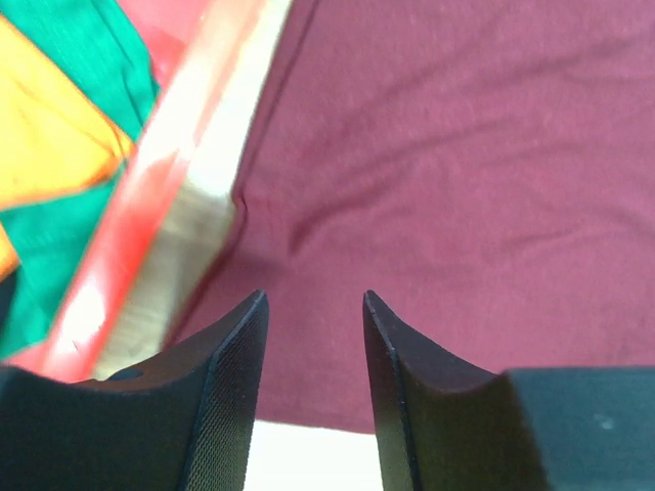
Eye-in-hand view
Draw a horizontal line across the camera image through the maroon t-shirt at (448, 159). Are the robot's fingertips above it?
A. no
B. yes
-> A.
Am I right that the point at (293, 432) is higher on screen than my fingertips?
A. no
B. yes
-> A.
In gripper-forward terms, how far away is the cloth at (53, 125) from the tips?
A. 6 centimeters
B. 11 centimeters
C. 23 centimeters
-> A.
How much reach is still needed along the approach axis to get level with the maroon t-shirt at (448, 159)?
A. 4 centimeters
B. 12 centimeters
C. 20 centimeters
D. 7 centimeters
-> B.
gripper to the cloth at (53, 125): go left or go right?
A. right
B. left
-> B.
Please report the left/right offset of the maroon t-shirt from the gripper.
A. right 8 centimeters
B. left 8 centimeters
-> A.
